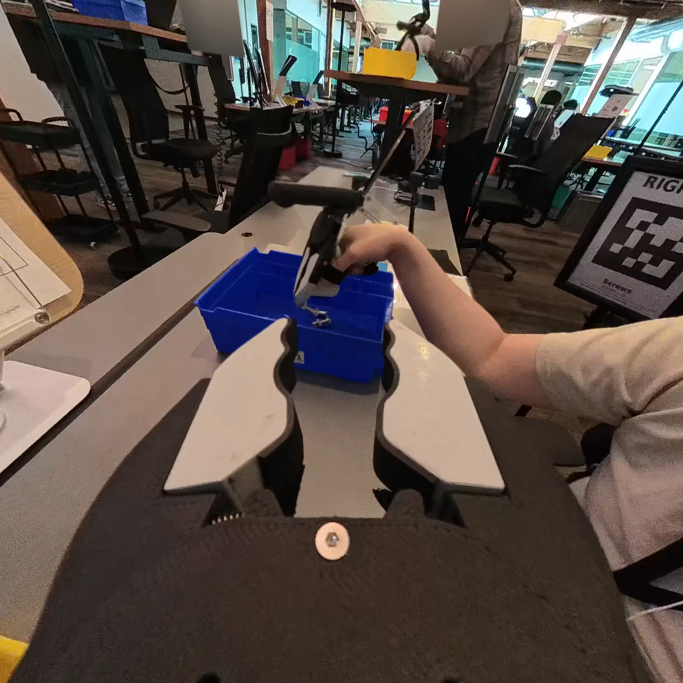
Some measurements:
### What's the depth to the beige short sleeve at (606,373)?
32.3 cm

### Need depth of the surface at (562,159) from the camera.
187.6 cm

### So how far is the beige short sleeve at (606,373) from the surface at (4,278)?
64.7 cm

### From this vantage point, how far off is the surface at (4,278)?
28.9 cm

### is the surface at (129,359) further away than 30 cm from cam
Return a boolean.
True

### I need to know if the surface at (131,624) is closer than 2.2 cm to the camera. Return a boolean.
False

